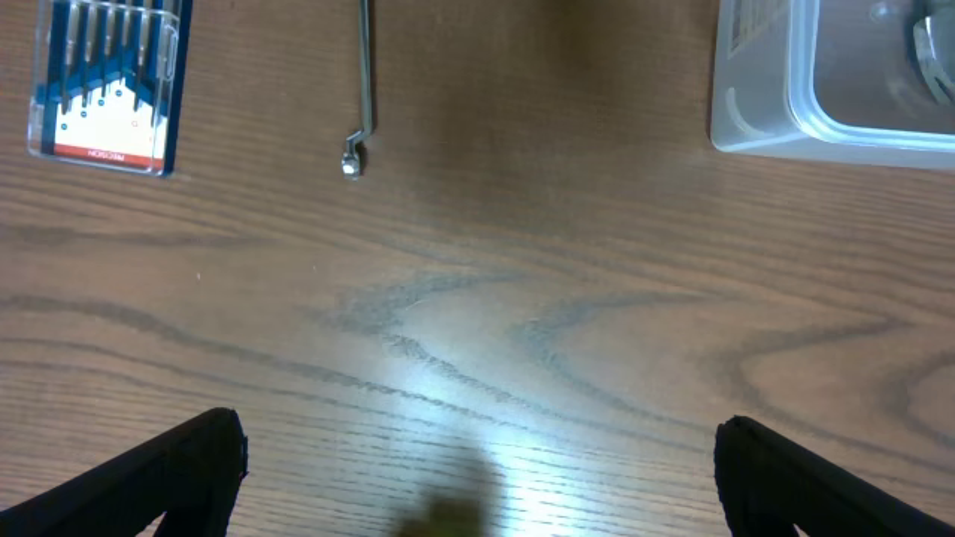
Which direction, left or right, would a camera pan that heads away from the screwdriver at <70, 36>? Right
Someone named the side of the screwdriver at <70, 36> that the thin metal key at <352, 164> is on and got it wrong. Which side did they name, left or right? Left
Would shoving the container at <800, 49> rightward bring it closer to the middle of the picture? No
